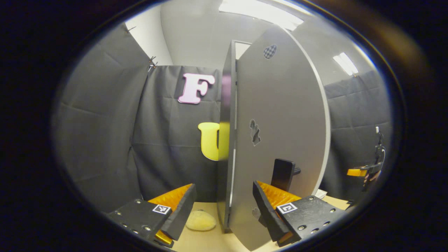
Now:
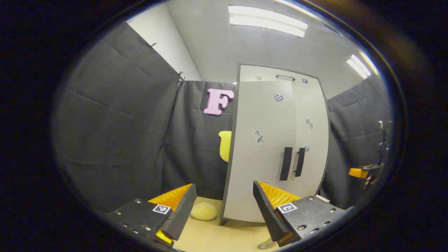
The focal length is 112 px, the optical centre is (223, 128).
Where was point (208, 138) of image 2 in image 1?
[185, 133]
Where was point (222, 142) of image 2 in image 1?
[203, 136]
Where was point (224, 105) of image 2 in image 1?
[203, 92]
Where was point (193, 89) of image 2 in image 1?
[165, 74]
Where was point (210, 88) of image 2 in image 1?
[187, 73]
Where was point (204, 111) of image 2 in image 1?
[179, 99]
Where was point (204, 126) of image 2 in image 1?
[179, 118]
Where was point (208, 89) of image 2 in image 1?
[184, 74]
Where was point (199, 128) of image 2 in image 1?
[174, 122]
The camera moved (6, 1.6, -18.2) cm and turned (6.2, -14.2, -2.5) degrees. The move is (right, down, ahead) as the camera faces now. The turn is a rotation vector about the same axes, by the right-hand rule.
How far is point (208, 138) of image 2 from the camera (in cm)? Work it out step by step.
Match in image 1: (185, 133)
Lens distortion: small
Corrected for the turn = (185, 133) rotated by (-6.2, 14.2, 2.5) degrees = (213, 144)
Shift in y = 144 − 138 = 6 px, too small to triangulate
Depth ≈ 101.6 cm
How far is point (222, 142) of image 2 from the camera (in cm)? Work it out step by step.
Match in image 1: (203, 136)
Lens distortion: small
Corrected for the turn = (203, 136) rotated by (-6.2, 14.2, 2.5) degrees = (230, 148)
Shift in x = 230 − 222 = 8 px, too small to triangulate
Depth ≈ 100.2 cm
